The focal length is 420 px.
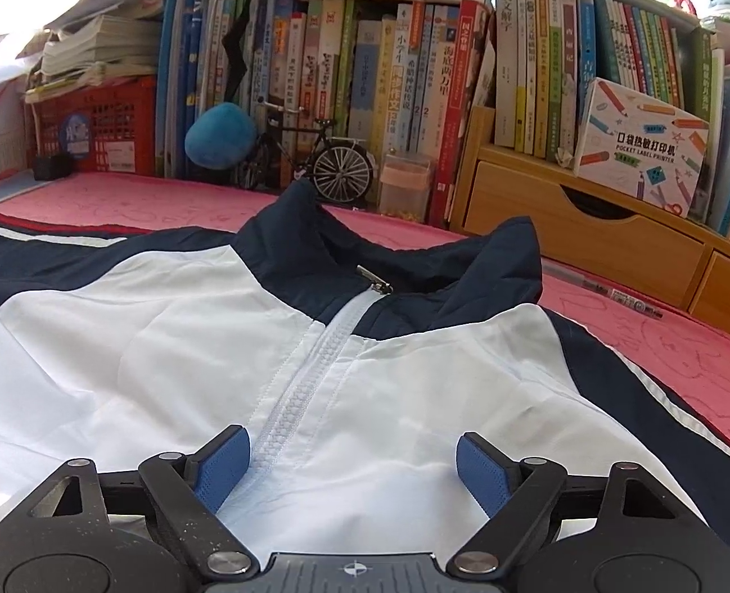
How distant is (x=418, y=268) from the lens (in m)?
0.271

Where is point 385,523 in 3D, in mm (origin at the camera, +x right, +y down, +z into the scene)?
(7, 74, 124)

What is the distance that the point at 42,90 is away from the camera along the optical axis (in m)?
0.370

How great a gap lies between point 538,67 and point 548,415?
14.29 inches

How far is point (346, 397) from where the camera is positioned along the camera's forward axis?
17.3 cm

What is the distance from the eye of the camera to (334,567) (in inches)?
2.07

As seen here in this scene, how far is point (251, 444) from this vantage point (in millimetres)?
146

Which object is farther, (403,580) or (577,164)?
(577,164)

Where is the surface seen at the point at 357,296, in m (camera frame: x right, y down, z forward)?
(-0.004, 0.000, 0.239)

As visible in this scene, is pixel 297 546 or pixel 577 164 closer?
pixel 297 546

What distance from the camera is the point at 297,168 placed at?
1.455ft

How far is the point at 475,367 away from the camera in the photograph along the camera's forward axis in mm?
185

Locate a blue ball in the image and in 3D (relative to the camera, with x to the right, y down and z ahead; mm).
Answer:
(220, 134), at (-148, -172, 399)

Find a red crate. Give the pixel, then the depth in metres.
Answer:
(104, 121), 0.457 metres

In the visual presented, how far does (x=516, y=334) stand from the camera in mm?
194

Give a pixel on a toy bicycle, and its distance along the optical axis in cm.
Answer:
(312,155), 42.9 cm

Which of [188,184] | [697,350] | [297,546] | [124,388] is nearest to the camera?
[297,546]

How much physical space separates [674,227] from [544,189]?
0.128 m

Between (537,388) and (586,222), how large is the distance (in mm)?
231

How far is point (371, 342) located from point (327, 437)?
62 mm
